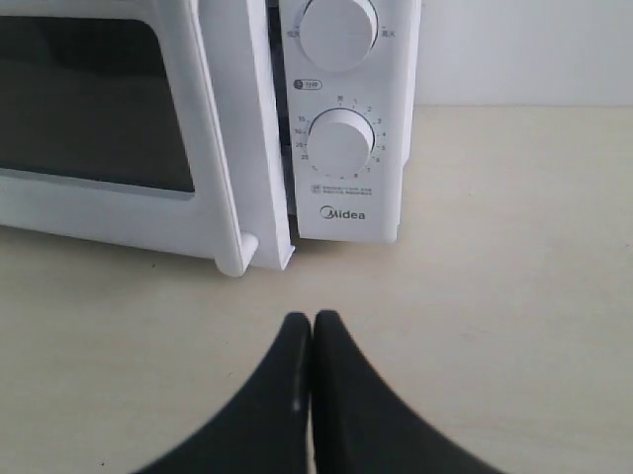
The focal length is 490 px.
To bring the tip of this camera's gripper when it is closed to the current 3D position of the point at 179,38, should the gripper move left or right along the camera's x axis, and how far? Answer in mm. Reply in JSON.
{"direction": "left", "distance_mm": 74}

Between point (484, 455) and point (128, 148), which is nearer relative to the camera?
point (484, 455)

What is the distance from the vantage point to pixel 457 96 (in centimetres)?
64.8

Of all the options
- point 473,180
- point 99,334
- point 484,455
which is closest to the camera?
point 484,455

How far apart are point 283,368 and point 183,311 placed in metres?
0.30

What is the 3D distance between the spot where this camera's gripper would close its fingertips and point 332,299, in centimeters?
25.7

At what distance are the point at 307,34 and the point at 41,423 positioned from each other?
289mm

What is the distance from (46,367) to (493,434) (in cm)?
29.1

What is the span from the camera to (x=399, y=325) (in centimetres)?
34.9

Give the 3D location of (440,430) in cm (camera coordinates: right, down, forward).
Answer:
(7.2, 12.3, 28.3)

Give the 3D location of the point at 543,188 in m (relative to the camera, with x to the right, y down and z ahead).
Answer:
(0.226, -0.028, 0.485)

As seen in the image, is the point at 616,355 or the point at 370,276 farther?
the point at 370,276

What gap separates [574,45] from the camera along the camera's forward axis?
0.58 m

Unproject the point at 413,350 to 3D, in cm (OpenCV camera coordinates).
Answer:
(6.7, 9.1, 33.0)

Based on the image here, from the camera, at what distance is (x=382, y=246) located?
424 mm

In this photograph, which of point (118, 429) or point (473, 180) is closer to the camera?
point (118, 429)

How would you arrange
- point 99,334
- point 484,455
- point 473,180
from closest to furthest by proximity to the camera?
point 484,455
point 99,334
point 473,180

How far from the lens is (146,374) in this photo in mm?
327

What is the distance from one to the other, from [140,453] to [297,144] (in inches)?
8.62

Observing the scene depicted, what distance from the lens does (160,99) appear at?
330 mm

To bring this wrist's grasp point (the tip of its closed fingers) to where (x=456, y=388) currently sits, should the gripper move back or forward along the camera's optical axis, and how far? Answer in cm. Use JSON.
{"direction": "forward", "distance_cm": 18.4}

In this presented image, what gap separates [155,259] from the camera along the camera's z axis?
42.7 cm

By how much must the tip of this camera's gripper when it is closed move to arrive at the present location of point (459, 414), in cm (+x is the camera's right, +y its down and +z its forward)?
(8.6, 8.6, 17.0)

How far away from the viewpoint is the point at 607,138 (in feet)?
1.84

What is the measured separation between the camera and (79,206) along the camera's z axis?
396 mm

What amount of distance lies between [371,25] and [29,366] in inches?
12.57

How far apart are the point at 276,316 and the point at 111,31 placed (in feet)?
0.73
